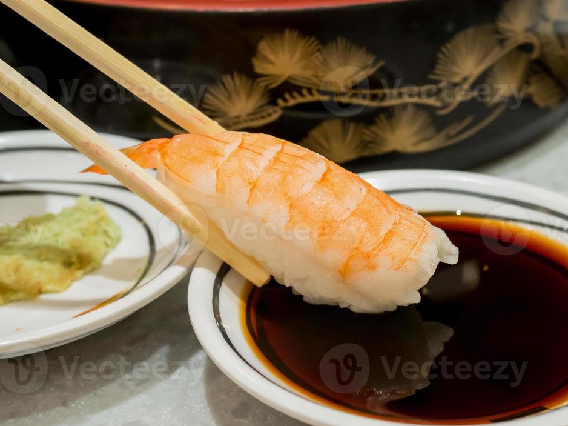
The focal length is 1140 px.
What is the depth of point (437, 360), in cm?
23.5
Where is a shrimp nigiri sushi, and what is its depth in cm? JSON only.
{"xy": [303, 217], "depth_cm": 23.1}
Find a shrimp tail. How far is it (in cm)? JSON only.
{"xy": [140, 156], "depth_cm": 24.3}
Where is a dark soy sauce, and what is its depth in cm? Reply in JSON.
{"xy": [454, 335], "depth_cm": 24.2}
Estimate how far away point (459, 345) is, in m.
0.239
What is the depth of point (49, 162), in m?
0.298
